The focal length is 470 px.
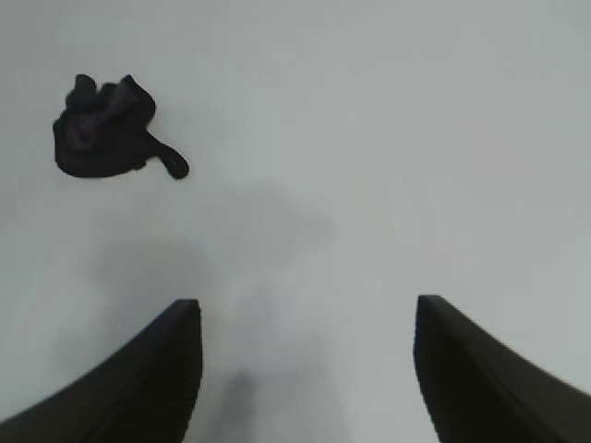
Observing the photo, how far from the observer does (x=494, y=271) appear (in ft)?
1.14

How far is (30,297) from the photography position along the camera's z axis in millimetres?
351

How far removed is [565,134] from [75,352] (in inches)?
16.82

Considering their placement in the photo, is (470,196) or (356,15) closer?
(470,196)

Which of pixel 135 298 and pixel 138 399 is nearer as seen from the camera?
pixel 138 399

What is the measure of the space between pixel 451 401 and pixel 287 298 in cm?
25.0

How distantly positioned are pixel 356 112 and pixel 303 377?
24.3cm

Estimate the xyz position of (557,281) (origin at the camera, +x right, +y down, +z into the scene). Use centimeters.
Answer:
(18.5, 5.0, 34.3)

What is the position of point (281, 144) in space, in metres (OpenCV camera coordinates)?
(-0.016, -0.060, 0.421)

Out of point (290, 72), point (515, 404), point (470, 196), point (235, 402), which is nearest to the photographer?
point (515, 404)

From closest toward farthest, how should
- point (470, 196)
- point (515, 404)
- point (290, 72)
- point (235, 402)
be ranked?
point (515, 404), point (235, 402), point (470, 196), point (290, 72)

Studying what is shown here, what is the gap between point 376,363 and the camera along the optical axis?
0.32 meters

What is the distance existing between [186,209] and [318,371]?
0.548 feet

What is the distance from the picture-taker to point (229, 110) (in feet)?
1.46

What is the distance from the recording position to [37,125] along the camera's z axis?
0.45m

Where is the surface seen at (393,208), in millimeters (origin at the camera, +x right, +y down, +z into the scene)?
(77, -3, 381)

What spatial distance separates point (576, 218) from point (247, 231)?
0.840ft

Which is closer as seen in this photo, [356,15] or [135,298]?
[135,298]

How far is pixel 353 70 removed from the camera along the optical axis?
0.47 metres

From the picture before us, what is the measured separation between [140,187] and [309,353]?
200mm

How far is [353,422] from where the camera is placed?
29.7 cm

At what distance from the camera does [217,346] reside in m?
0.33

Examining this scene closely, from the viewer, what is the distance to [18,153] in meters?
0.43
